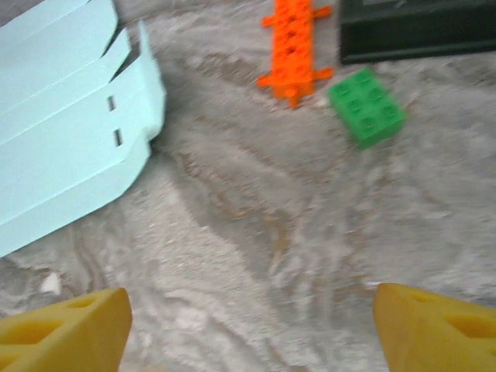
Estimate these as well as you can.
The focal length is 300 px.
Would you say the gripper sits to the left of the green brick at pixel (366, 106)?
yes

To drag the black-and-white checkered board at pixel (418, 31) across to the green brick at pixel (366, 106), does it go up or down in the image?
down

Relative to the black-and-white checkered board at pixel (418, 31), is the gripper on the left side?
yes

